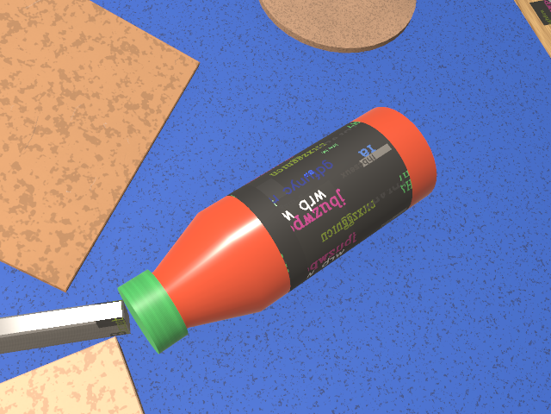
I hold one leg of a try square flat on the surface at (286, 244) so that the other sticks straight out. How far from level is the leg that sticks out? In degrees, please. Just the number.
60
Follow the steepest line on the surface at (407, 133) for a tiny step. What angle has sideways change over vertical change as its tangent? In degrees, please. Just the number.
86
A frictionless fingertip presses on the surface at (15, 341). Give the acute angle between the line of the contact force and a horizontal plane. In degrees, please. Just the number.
0
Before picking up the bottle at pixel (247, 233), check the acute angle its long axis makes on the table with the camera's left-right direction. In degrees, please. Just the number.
37
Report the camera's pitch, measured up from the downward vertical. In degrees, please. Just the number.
27
